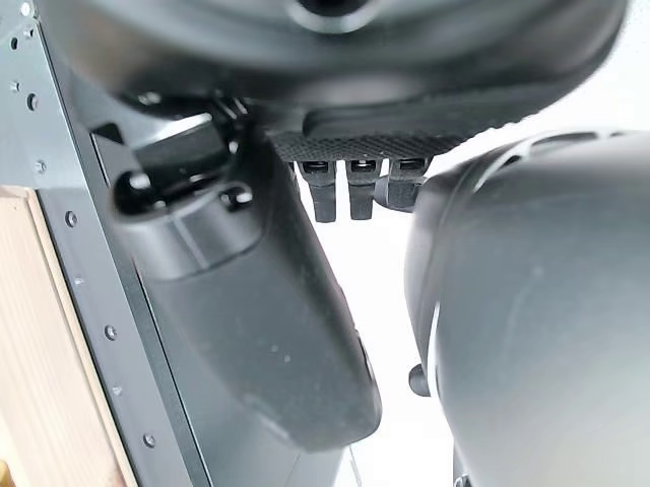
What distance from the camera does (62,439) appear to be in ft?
0.767

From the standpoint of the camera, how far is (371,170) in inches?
5.14

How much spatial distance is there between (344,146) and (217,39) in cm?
4.5

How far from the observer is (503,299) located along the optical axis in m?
0.079

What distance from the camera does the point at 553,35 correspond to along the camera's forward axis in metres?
0.042

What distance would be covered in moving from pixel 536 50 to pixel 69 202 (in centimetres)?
30.4

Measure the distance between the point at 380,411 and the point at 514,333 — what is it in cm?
4.4

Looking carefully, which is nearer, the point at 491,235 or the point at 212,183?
the point at 212,183

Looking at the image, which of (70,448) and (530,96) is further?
(70,448)

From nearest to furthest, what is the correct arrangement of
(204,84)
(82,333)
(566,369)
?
(204,84) → (566,369) → (82,333)

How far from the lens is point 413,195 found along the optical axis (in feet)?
0.476

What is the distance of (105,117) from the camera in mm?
49

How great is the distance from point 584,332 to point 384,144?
0.063 meters

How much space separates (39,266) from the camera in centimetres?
22.9

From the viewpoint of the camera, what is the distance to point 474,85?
0.048 m

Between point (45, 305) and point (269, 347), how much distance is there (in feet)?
0.845

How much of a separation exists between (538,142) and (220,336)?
0.122m

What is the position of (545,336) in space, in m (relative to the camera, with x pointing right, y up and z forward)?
(0.051, -0.019, 0.071)

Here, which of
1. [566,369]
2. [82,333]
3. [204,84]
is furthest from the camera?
[82,333]

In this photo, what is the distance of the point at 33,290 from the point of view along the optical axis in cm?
23.0

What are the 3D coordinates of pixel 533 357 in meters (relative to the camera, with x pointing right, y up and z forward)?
(0.049, -0.024, 0.072)

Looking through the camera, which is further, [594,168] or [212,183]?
[594,168]

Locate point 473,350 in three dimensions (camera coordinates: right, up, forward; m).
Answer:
(0.041, -0.026, 0.084)
